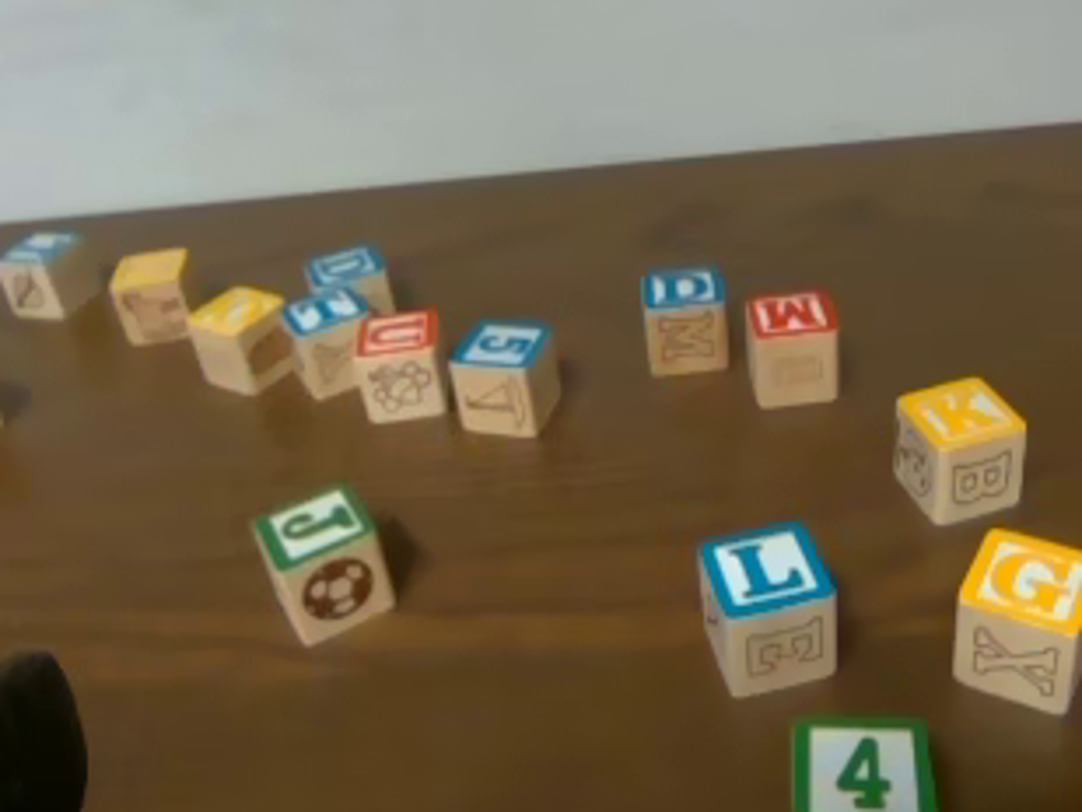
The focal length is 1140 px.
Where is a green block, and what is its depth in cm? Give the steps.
Location: (863, 789)
Opposite edges: (793, 775), (933, 775)
Span in the image = 933 - 793 = 140 px
Actual span ≈ 3.0 cm
Distance from the camera = focal length · actual span / span in the image = 1140 · 3.0 / 140 = 24.4 cm
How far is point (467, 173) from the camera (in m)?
0.63
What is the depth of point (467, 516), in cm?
38.0
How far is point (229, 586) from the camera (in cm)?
36.3
